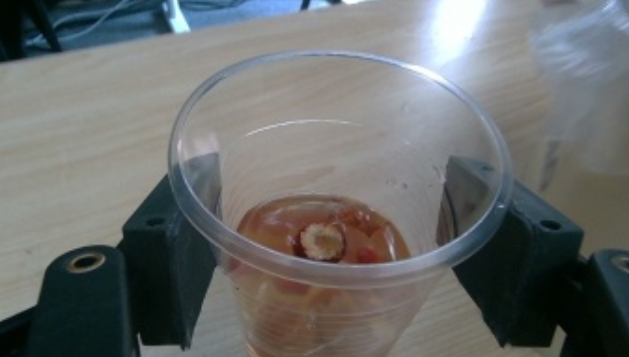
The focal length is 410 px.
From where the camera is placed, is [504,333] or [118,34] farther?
[118,34]

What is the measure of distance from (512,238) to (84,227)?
0.19 metres

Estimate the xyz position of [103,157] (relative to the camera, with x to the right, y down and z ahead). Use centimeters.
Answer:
(-12.1, -1.2, 22.6)

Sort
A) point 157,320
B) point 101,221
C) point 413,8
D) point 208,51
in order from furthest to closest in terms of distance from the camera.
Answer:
point 413,8, point 208,51, point 101,221, point 157,320

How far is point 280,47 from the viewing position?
322mm

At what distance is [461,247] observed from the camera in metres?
0.07

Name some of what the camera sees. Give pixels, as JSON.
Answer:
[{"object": "clear cup", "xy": [338, 219]}]

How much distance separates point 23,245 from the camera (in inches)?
7.23

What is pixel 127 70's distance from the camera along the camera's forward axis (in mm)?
291

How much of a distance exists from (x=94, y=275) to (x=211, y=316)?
111 millimetres

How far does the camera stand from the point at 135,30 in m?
1.58

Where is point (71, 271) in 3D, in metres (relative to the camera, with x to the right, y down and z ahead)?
(-0.039, 0.015, 0.063)

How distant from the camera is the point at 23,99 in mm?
261

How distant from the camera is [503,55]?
32.9cm

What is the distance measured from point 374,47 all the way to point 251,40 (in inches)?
3.96

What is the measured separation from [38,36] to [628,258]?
1.90 meters

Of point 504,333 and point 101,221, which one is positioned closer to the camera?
point 504,333

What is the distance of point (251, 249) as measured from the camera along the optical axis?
0.214 ft
